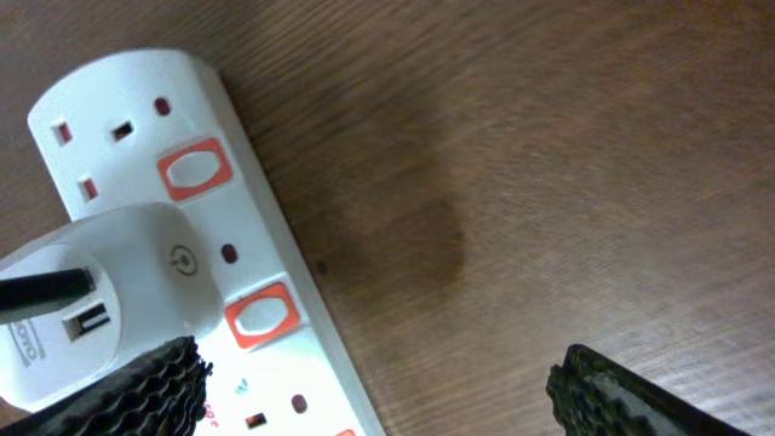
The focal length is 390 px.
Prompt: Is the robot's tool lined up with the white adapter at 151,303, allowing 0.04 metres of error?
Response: no

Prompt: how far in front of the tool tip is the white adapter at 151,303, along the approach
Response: 1.0 centimetres

